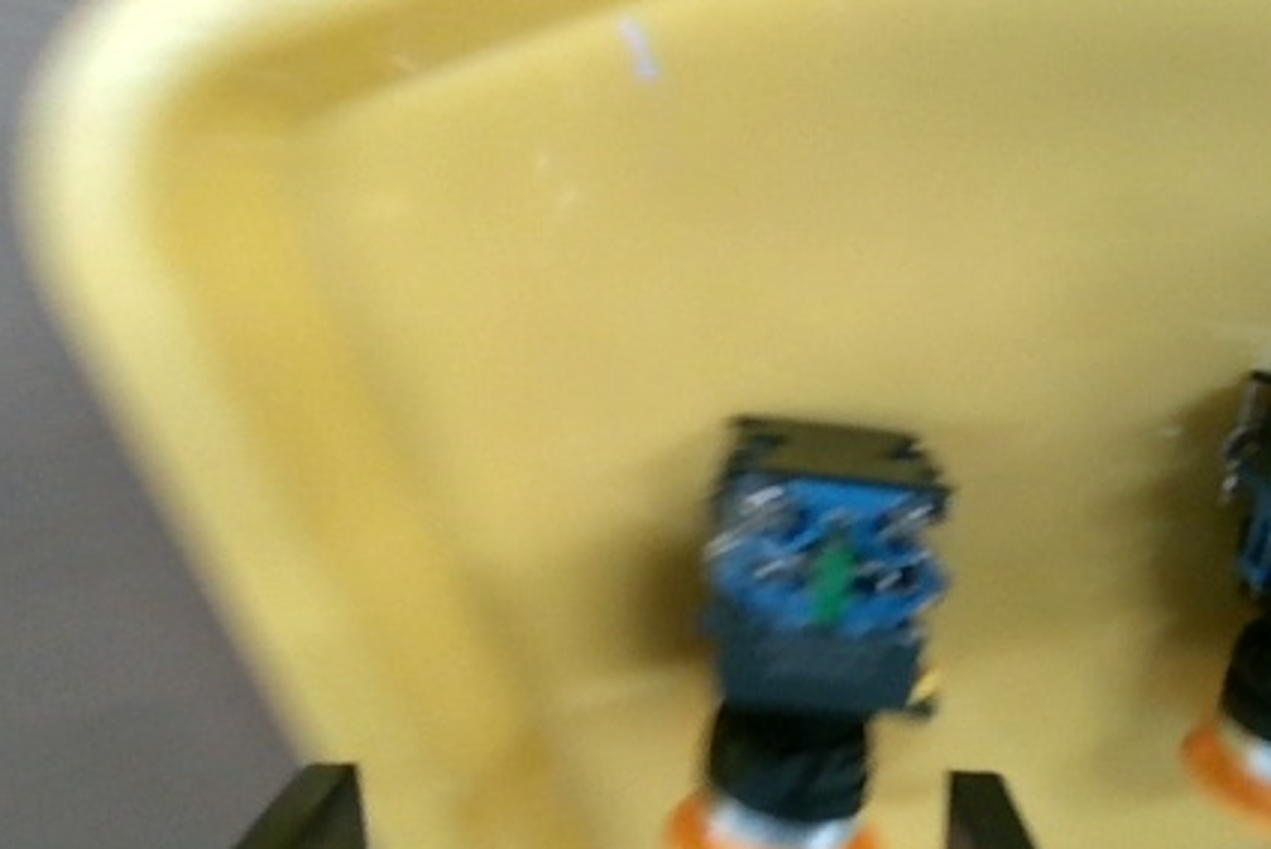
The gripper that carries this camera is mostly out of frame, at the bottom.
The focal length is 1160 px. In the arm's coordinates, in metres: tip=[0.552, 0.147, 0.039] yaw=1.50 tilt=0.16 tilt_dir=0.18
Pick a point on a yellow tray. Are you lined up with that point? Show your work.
Yellow tray: pixel (990, 58)
Going straight down, the gripper lands at: (668, 642)
Offset right in the picture ~ 0.054 m
Offset up in the picture ~ 0.102 m
Picture right, in the arm's axes = (cos(yaw), sin(yaw)) = (cos(1.50), sin(1.50)) = (0.071, 0.997)
Picture up, in the arm's axes = (-sin(yaw), cos(yaw)) = (-0.997, 0.071)
Move = offset right * picture right + offset up * picture up = 0.054 * (0.071, 0.997) + 0.102 * (-0.997, 0.071) = (-0.098, 0.061) m
Goal = tip + move = (0.552, 0.147) + (-0.098, 0.061) = (0.454, 0.208) m
Length of the move = sqrt((-0.098)**2 + 0.061**2) = 0.115 m
Lined up (within 0.02 m)? 0.115 >= 0.02, so no
